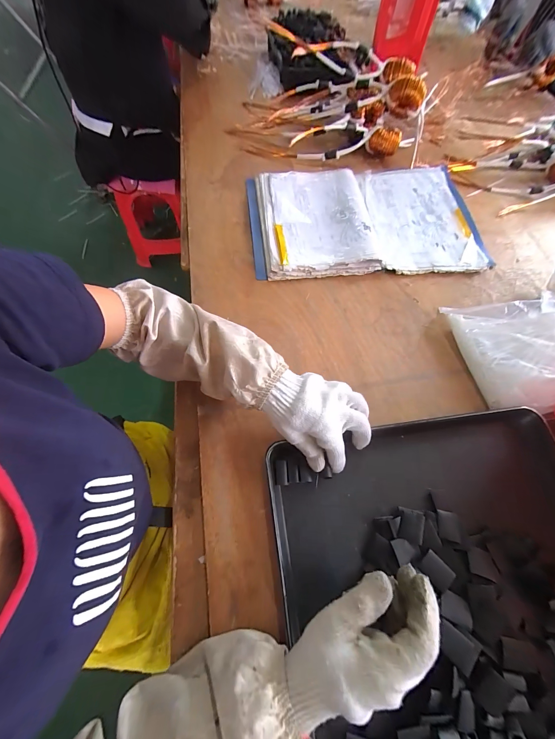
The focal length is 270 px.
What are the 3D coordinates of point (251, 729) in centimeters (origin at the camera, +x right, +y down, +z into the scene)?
(-2.0, 27.4, 20.5)

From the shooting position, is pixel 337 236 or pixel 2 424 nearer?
pixel 2 424

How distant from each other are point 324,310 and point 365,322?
75 mm

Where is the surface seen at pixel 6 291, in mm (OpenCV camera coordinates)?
(-198, -57, 197)

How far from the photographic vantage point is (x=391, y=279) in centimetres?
51.6

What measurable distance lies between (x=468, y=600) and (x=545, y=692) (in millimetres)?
87

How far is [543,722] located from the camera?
0.258 meters

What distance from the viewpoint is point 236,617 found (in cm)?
29.8

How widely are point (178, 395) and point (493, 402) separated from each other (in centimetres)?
47.6

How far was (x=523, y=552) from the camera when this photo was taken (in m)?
0.321

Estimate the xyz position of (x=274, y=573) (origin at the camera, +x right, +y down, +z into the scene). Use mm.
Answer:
(-3, 239, 318)

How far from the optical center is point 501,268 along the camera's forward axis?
0.541 metres

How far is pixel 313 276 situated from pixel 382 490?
0.375 meters

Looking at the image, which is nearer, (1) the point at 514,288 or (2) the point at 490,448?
(2) the point at 490,448

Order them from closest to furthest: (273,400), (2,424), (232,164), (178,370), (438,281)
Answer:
(2,424), (273,400), (178,370), (438,281), (232,164)

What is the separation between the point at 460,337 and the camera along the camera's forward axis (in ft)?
1.459

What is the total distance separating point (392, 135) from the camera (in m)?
0.642

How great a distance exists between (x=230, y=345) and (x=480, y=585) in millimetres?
379

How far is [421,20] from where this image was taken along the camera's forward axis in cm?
69.4

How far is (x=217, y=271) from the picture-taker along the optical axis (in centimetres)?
51.7

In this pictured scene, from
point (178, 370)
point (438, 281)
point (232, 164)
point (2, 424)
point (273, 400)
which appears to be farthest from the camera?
point (232, 164)

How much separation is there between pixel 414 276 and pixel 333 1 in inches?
63.36

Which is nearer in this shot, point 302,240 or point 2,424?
point 2,424
